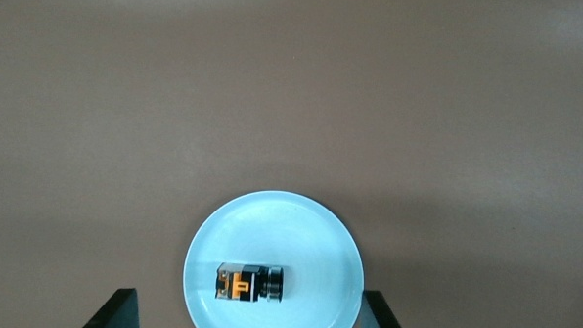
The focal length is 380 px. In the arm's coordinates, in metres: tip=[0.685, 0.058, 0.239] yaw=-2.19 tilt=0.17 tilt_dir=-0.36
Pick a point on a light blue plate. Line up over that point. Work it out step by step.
Light blue plate: at (264, 227)
Where the gripper would land: (274, 243)
Gap right in the picture ≈ -0.010 m
Gap up in the picture ≈ 0.016 m
Picture right, in the arm's axes = (cos(yaw), sin(yaw)) = (cos(-2.19), sin(-2.19)) = (-0.580, -0.814)
Picture up, in the arm's axes = (-sin(yaw), cos(yaw)) = (0.814, -0.580)
Move = gap right × picture right + gap up × picture up = -0.010 × (-0.580, -0.814) + 0.016 × (0.814, -0.580) = (0.019, -0.001) m
Goal = tip + move = (0.685, 0.058) + (0.019, -0.001) = (0.704, 0.057) m
Length of the move = √(0.019² + (-0.001)²) = 0.019 m
Lined up already (within 0.02 m)? 0.019 < 0.02, so yes
